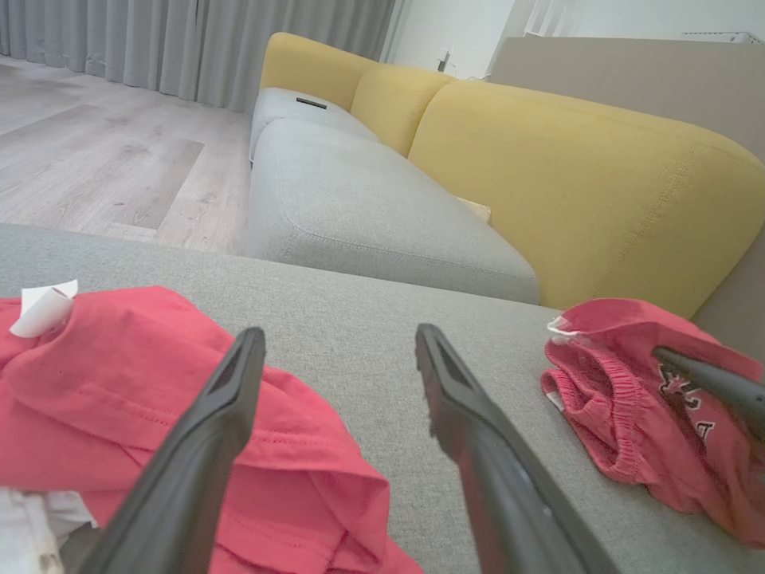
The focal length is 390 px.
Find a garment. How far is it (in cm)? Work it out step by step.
Location: (668, 443)
Endpoints: (639, 483), (711, 337)
Span in the image = sqrt((711 - 639)^2 + (483 - 337)^2) = 163 px
Actual span ≈ 10.9 cm
Distance = focal length * actual span / span in the image = 390 * 10.9 / 163 = 26.1 cm
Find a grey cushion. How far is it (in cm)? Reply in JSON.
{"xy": [354, 216], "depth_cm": 70.1}
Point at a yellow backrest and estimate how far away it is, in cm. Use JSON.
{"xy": [626, 196], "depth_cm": 69.1}
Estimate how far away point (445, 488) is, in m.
0.229
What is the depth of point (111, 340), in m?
0.156
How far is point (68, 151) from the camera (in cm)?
153.5
